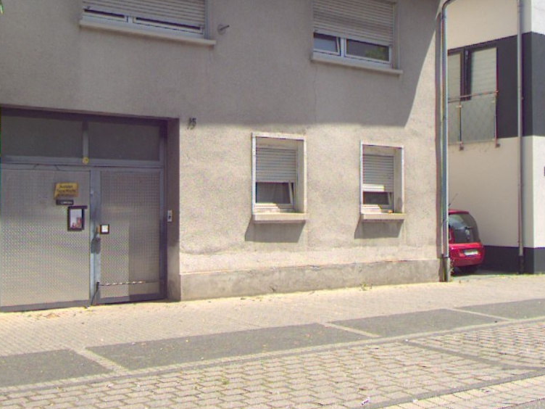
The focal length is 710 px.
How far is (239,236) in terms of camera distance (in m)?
11.9

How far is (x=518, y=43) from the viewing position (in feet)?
57.0

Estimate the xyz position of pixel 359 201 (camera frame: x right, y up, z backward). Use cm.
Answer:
(161, 5, -1393)

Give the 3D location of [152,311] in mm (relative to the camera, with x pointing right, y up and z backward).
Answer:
(-1655, -1403, -9652)

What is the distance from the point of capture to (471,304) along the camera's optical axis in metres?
11.1

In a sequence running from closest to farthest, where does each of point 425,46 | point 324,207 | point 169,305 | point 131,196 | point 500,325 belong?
1. point 500,325
2. point 169,305
3. point 131,196
4. point 324,207
5. point 425,46

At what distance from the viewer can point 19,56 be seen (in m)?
9.32

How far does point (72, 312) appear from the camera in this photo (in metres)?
9.39

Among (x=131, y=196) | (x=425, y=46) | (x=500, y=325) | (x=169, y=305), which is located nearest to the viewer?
(x=500, y=325)

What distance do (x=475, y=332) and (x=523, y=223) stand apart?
9063mm

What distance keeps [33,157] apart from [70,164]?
23.4 inches

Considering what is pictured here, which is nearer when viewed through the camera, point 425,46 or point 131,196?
point 131,196

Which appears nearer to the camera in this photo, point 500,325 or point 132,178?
point 500,325

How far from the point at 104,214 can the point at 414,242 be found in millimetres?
6742

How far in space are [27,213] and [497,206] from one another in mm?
11835

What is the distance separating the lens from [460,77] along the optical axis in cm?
1869

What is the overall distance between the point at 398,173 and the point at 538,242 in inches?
198

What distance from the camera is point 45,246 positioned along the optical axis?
32.7ft

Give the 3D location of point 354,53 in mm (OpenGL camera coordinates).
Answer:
(1520, 2758, -13776)

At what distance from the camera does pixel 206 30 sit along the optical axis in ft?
37.4

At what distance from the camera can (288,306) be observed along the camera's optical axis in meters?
10.4

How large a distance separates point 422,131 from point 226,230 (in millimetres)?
5271

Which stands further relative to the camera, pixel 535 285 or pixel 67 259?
pixel 535 285
